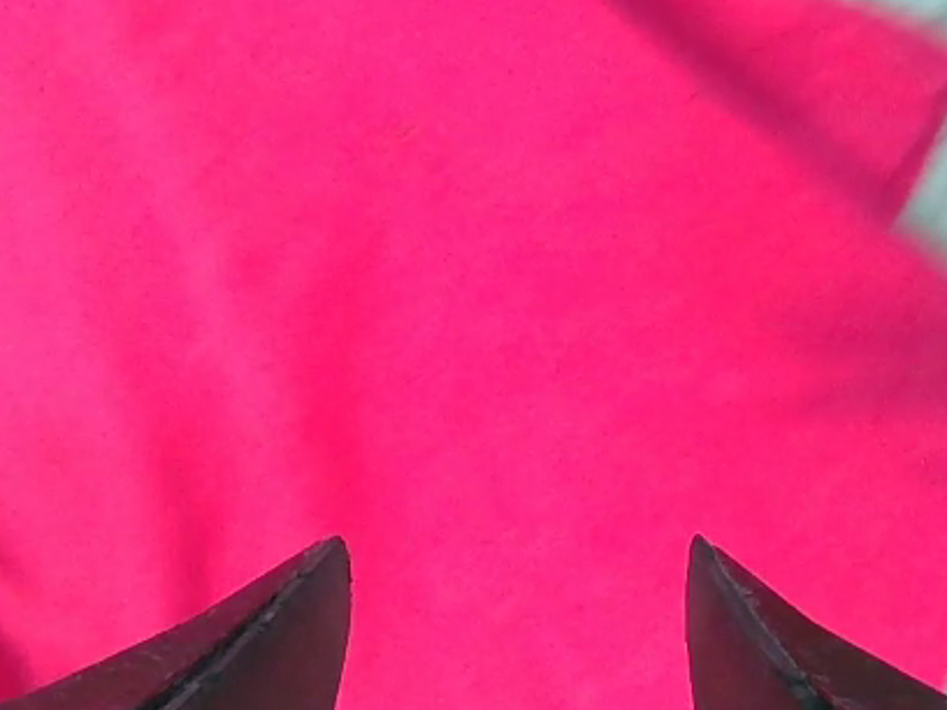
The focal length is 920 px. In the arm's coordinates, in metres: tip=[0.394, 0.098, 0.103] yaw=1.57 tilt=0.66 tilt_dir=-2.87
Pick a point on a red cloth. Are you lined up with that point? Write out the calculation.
Red cloth: pixel (230, 230)
Where the gripper would land if lowered vertically: (597, 442)
Offset right in the image ≈ -0.096 m
Offset up in the image ≈ 0.052 m
Image right, in the arm's axes = (cos(yaw), sin(yaw)) = (cos(1.57), sin(1.57)) = (0.001, 1.000)
Image up, in the arm's axes = (-sin(yaw), cos(yaw)) = (-1.000, 0.001)
Move = offset right × image right + offset up × image up = -0.096 × (0.001, 1.000) + 0.052 × (-1.000, 0.001) = (-0.052, -0.096) m
Goal = tip + move = (0.394, 0.098) + (-0.052, -0.096) = (0.342, 0.002) m
Distance to move = √((-0.052)² + (-0.096)²) = 0.109 m
Lined up (within 0.02 m)? 0.109 ≥ 0.02, so no
